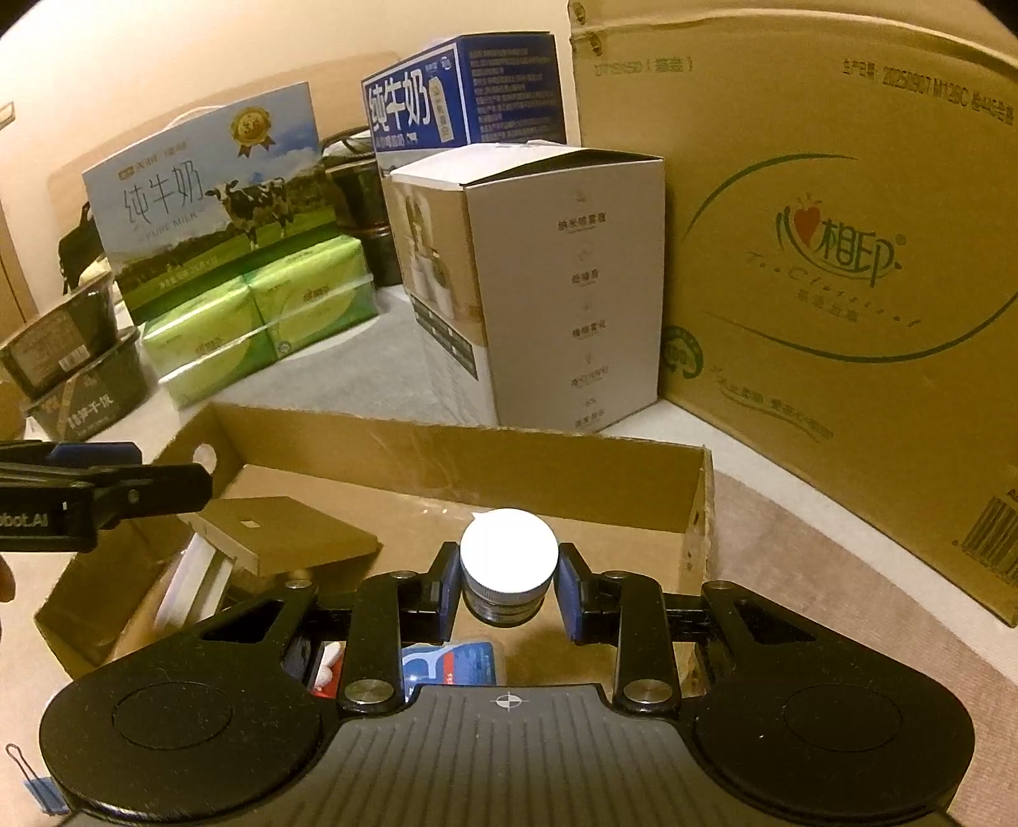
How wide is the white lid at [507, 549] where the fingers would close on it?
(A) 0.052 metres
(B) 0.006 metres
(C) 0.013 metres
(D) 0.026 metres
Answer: D
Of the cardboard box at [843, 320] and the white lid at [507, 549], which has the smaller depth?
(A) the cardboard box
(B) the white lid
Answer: B
